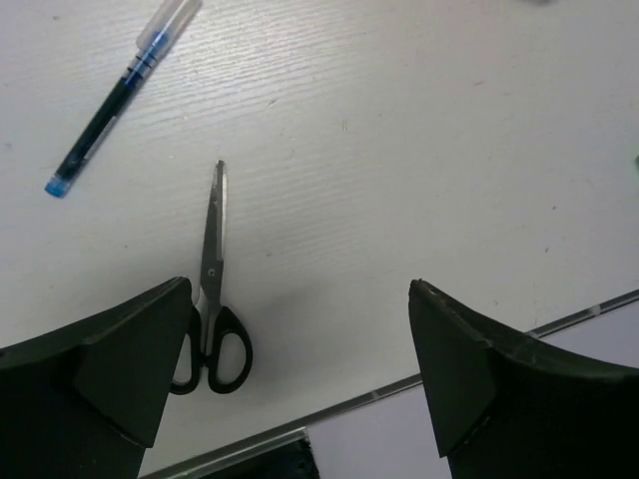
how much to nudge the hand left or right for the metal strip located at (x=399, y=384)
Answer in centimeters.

Right: 8 cm.

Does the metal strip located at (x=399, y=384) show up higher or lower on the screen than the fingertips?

Lower.

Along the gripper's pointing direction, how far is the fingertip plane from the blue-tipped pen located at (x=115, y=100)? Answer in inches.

Approx. 5 in.

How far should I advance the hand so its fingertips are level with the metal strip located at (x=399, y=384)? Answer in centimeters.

Approx. 3 cm.

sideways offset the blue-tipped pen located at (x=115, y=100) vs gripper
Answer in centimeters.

Left: 11 cm.

